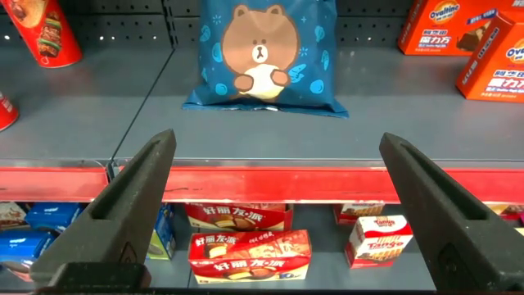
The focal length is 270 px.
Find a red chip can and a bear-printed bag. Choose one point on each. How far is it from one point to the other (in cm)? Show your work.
Red chip can: at (37, 16), depth ≈ 37.9 cm
Bear-printed bag: at (268, 44), depth ≈ 26.6 cm
Gap in the image plane ≈ 33.4 cm
Depth gap = 37.9 - 26.6 = 11.3 cm
Total distance = sqrt(gap in the image plane^2 + depth gap^2) = sqrt(33.4^2 + 11.3^2) = 35.3 cm
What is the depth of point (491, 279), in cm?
6.3
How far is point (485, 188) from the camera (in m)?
0.274
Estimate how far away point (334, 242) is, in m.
0.608
